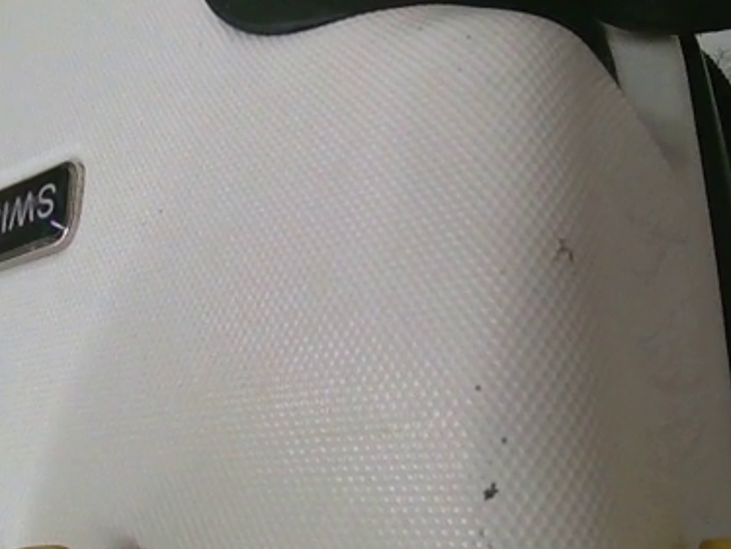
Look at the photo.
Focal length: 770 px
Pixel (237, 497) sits 8.7cm from the camera.
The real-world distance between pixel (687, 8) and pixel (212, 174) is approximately 7.6cm.
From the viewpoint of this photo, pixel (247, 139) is 10.4cm away.
